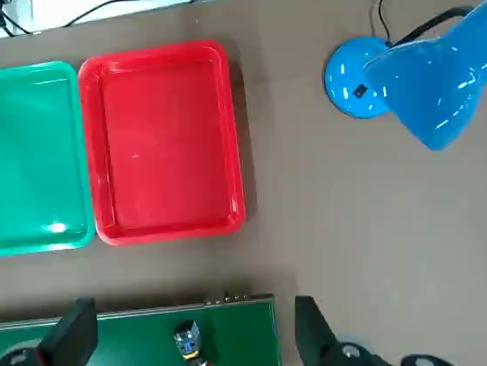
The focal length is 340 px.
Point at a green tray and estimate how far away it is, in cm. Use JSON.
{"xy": [18, 179], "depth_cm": 63.0}
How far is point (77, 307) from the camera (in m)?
0.125
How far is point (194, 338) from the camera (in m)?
0.519
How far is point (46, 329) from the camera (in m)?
0.560
